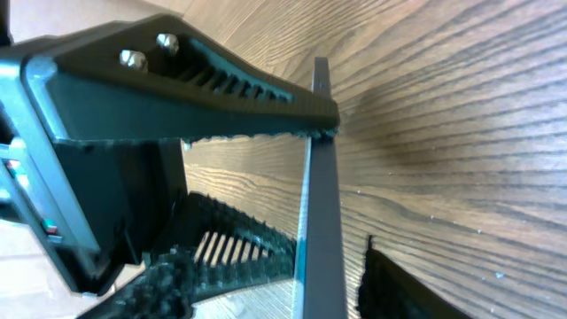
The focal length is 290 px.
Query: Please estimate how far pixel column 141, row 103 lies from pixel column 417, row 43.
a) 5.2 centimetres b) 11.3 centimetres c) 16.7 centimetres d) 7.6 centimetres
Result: c
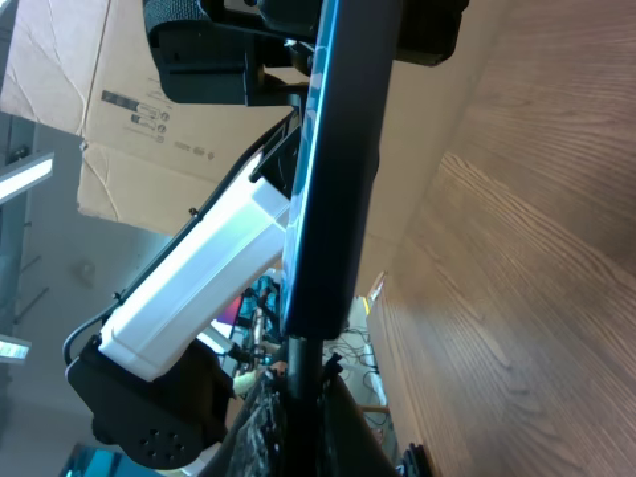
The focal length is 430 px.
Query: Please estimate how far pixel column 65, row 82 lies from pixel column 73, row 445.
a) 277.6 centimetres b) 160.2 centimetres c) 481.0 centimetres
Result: c
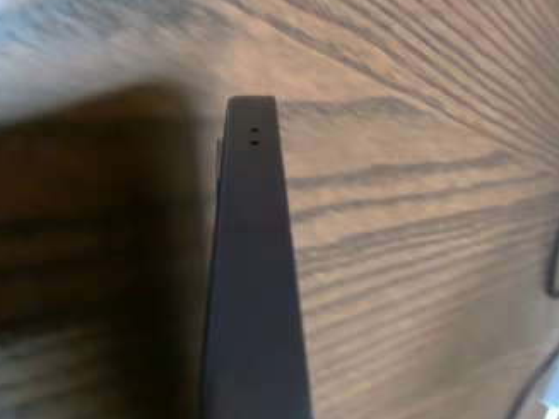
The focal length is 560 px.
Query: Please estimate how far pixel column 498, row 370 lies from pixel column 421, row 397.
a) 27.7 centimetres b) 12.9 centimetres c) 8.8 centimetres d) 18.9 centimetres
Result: b
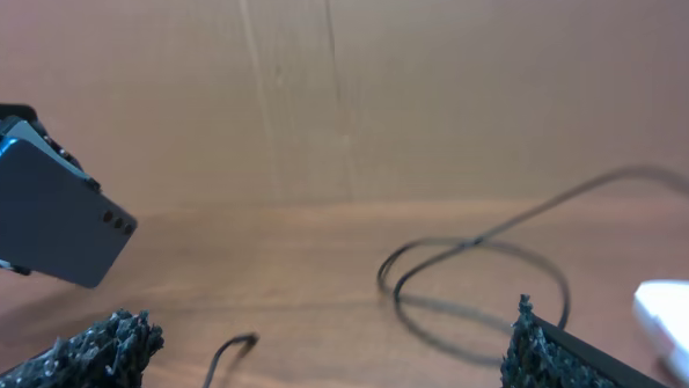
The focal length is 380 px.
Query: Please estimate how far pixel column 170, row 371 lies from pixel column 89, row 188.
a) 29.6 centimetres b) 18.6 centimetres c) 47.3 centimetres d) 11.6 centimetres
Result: b
